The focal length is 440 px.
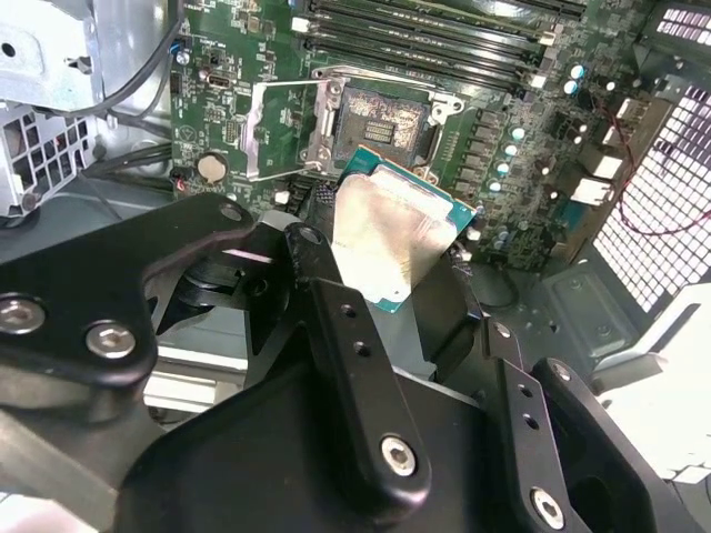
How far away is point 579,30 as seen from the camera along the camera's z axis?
0.874 feet

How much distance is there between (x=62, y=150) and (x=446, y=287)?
0.28 m

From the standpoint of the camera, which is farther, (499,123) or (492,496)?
(499,123)

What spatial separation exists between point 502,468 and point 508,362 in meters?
0.03

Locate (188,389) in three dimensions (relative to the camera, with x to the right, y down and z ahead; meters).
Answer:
(-0.090, 0.068, 0.240)

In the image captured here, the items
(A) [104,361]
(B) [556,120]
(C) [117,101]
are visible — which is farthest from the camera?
(B) [556,120]

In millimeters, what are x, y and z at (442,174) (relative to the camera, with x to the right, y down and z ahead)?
(65, -66, 323)

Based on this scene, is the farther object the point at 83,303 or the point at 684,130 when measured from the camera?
the point at 684,130

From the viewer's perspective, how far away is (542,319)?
0.31m

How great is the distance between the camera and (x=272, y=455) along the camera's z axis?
63 millimetres

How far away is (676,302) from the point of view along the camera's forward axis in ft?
0.72

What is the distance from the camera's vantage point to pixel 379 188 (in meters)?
0.14

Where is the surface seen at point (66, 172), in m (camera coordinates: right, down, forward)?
(-0.197, -0.063, 0.299)

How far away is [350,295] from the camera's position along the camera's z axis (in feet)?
0.30

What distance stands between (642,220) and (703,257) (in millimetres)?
51

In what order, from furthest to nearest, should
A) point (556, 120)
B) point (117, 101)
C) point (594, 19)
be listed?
point (556, 120) > point (594, 19) > point (117, 101)

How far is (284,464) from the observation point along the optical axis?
63 millimetres

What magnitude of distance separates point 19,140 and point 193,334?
0.498ft

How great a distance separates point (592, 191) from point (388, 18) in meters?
0.17

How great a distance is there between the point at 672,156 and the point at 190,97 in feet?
0.99

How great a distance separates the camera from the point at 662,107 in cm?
26.4

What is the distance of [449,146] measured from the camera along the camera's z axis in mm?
310
